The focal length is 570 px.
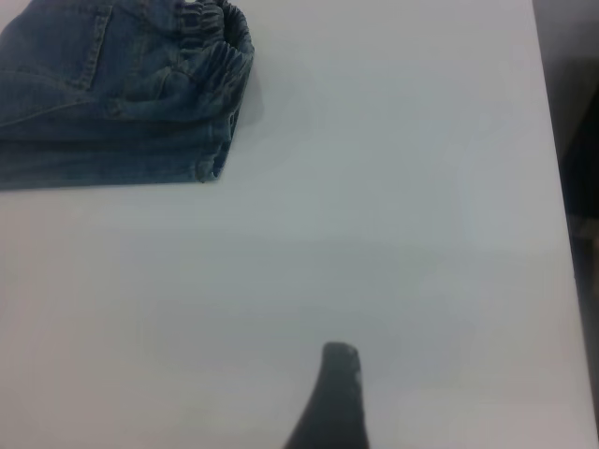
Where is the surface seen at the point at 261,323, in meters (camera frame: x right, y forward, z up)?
(-0.025, 0.434, -0.072)

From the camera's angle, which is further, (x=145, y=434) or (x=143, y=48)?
(x=143, y=48)

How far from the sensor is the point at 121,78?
54.1 cm

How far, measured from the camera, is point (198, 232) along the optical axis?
47.7 cm

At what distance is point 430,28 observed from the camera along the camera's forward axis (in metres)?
0.607

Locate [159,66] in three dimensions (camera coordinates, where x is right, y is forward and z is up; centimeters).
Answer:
(-12.5, 52.9, 15.1)

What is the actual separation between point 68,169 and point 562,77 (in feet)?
2.595

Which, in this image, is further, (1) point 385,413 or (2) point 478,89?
(2) point 478,89

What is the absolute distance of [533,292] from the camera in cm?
44.8

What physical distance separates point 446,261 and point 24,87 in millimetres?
421

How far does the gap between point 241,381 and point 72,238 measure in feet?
0.621

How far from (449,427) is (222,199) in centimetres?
25.6

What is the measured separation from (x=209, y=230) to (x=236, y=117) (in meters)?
0.128

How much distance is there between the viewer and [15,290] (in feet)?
1.473

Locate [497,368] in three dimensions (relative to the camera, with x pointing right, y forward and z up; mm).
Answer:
(147, 417, -101)

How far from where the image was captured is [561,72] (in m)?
0.929

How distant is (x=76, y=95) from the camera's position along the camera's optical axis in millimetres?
542

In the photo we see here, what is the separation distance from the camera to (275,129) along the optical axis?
538 millimetres

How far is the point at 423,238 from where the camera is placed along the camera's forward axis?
47.4 centimetres

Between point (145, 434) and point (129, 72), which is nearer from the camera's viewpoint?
point (145, 434)

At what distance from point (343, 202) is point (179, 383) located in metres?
0.201
